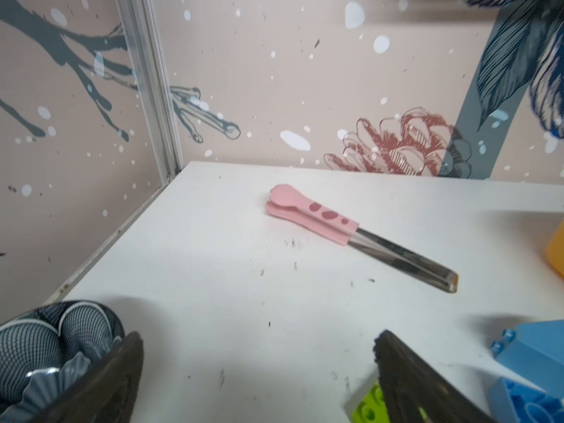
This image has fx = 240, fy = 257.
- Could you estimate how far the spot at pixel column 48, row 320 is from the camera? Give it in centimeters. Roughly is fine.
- ~16 cm
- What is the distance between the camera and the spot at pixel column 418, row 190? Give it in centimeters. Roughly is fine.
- ~44 cm
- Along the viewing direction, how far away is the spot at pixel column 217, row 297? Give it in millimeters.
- ~245 mm
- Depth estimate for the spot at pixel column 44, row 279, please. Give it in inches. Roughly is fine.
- ~11 in
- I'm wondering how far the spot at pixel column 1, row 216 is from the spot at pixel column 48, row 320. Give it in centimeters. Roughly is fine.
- ~15 cm
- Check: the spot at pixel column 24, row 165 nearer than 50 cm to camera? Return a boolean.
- true
